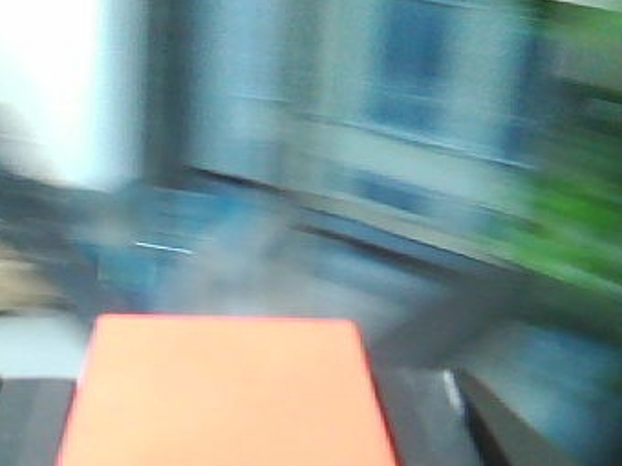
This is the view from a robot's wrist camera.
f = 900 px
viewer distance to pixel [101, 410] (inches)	4
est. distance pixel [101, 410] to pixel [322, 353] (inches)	1
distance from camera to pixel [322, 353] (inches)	4
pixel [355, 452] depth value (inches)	4
